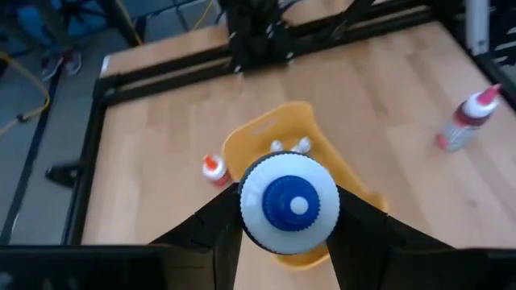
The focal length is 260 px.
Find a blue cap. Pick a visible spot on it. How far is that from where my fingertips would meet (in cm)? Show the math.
Where the fingertips would meet: pixel (284, 193), depth ~ 11.0 cm
Blue cap: pixel (291, 205), depth ~ 6.9 cm
Forward = object depth - fingertip depth = 6.9 - 11.0 = -4.1 cm
Right of the fingertips ~ -0.2 cm
Down from the fingertips ~ -0.4 cm
Total distance = sqrt(forward**2 + right**2 + down**2) = sqrt((-4.1)**2 + (-0.2)**2 + (-0.4)**2) = 4.1 cm
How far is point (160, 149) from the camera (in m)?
0.486
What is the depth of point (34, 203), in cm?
150.2
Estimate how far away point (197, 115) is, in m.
0.508
